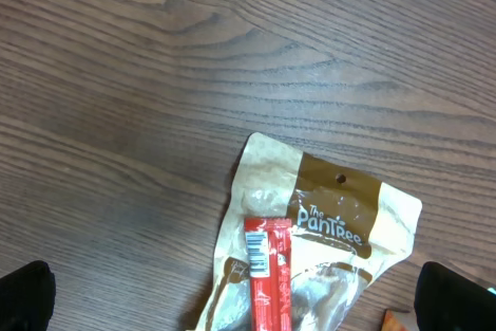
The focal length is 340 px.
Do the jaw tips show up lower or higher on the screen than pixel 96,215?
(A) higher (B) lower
(B) lower
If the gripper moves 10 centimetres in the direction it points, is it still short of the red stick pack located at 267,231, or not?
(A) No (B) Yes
(B) Yes
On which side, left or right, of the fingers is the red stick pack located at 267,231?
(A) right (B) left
(A) right
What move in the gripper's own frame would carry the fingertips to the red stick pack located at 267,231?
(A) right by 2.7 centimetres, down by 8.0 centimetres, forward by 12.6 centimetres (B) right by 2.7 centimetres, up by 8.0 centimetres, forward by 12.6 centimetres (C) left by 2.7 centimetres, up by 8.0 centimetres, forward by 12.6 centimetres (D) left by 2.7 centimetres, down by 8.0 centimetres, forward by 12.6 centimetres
(A) right by 2.7 centimetres, down by 8.0 centimetres, forward by 12.6 centimetres
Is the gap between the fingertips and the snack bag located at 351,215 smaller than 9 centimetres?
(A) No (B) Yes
(A) No
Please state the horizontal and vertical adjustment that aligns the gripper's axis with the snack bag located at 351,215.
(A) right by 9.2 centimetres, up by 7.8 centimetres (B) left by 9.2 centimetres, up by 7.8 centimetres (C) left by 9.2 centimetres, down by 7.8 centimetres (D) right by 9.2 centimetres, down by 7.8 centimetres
(D) right by 9.2 centimetres, down by 7.8 centimetres
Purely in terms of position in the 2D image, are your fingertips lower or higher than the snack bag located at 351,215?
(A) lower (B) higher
(A) lower
